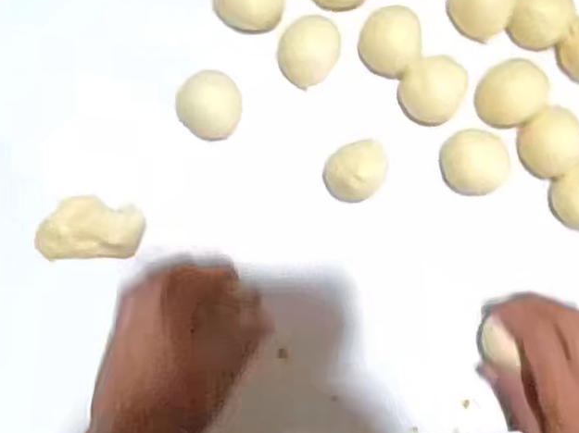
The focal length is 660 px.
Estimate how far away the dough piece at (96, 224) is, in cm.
44.9
